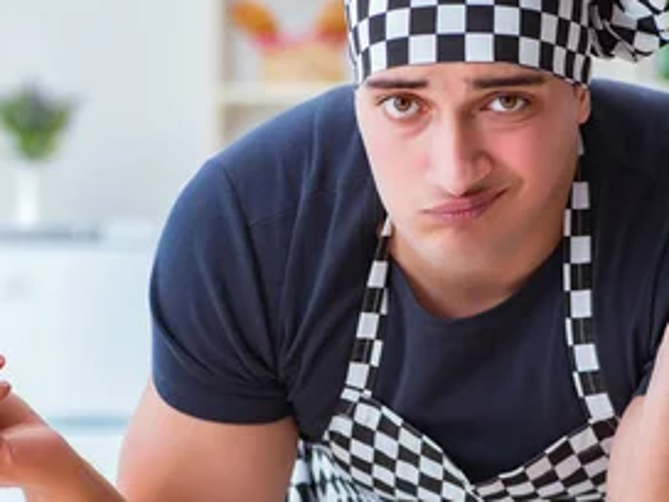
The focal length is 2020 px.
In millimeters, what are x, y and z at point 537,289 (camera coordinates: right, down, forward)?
(186, 35, 1850)

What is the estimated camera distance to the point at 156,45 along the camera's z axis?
4.86 metres

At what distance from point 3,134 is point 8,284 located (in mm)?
705

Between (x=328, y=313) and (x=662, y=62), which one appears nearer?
(x=328, y=313)

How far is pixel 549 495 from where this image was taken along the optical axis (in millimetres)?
1939

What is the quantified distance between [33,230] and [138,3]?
32.9 inches

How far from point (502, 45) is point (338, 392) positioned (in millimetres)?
400

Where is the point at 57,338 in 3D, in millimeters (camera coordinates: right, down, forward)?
(-584, 185, 4264)

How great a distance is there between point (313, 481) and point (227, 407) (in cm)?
29

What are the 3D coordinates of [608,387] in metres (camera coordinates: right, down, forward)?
(0.25, 0.12, 1.83)

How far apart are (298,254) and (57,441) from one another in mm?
374

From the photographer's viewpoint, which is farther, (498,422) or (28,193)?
(28,193)

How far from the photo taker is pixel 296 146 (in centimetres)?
191

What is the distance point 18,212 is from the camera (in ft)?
15.6

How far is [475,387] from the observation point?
1.88 metres

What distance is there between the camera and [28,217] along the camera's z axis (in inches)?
179

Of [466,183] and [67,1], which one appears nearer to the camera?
[466,183]

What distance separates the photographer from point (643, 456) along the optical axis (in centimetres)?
159

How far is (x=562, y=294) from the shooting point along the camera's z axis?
6.03 feet

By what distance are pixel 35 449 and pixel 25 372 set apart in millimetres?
2751

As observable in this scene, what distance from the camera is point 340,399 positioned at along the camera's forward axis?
1.90 m
